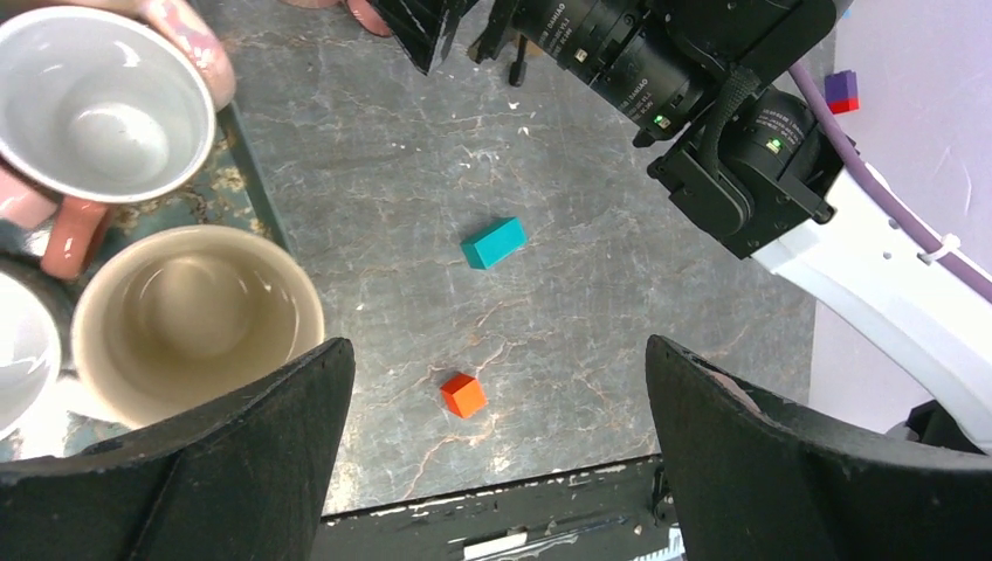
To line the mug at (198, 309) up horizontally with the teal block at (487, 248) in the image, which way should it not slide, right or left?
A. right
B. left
B
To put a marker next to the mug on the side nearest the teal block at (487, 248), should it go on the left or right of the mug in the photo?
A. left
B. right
B
